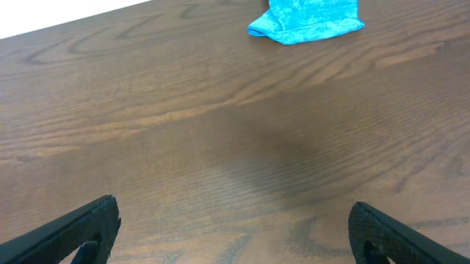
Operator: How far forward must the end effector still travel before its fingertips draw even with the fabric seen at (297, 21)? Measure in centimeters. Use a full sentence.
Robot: The approach-axis offset between the TCP and the fabric seen at (297, 21) is 38.4 centimeters.
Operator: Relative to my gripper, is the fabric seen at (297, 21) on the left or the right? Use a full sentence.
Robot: The side of the gripper that the fabric seen at (297, 21) is on is the right.
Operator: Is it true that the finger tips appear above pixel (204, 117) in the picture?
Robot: No.
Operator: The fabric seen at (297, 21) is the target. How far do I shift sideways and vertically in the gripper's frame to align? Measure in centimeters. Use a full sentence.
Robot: The alignment correction needed for the fabric seen at (297, 21) in the gripper's own frame is 11.0 centimeters right and 7.3 centimeters up.
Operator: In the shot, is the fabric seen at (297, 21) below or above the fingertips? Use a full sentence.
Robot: The fabric seen at (297, 21) appears above the fingertips in the shot.
